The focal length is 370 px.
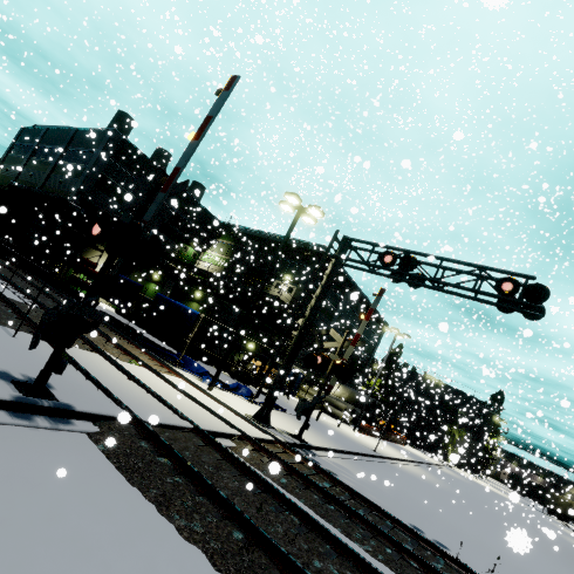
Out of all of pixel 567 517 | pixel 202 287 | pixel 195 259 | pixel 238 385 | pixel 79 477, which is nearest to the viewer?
pixel 79 477

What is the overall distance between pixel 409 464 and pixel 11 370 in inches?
1226

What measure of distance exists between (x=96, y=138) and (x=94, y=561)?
4013 centimetres

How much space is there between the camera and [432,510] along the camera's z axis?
16822 mm

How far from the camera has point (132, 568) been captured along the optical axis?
13.6ft

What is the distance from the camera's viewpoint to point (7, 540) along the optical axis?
3.66m

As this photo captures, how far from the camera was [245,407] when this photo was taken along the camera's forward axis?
17382 mm

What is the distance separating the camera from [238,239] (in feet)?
147

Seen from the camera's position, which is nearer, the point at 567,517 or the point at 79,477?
the point at 79,477

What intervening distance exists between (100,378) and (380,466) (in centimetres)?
1784

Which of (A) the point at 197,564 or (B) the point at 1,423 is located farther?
(B) the point at 1,423

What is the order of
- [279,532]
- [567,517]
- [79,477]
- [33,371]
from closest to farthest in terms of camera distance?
[79,477] < [279,532] < [33,371] < [567,517]

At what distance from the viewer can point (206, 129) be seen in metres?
7.69

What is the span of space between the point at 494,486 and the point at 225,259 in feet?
208

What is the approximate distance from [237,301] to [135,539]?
33.3 meters

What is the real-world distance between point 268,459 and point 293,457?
8.02ft

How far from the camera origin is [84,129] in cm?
3850

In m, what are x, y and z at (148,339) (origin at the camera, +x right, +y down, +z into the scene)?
(-9.64, 3.64, 25.46)

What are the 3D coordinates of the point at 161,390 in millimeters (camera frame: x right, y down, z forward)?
(-4235, 3492, 12279)

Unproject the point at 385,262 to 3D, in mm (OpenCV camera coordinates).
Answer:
(3824, -904, 14794)

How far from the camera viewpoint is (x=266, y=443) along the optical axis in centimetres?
1308

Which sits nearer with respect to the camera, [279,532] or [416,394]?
[279,532]

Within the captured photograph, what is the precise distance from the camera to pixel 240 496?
293 inches
